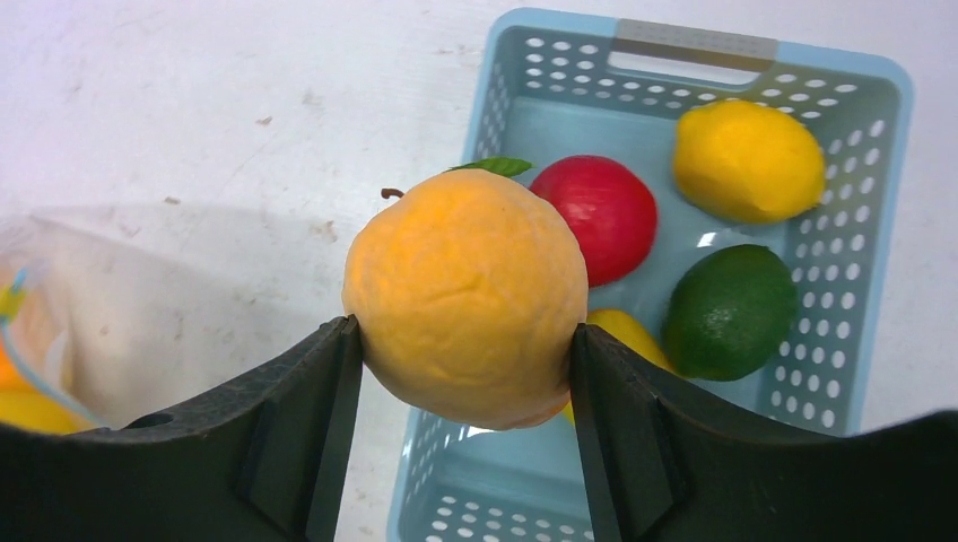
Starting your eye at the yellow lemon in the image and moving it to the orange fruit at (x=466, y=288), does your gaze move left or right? Left
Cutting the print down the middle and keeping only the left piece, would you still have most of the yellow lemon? No
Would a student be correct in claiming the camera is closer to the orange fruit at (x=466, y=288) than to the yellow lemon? Yes
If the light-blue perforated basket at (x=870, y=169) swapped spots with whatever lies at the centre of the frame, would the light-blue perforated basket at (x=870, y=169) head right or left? Left
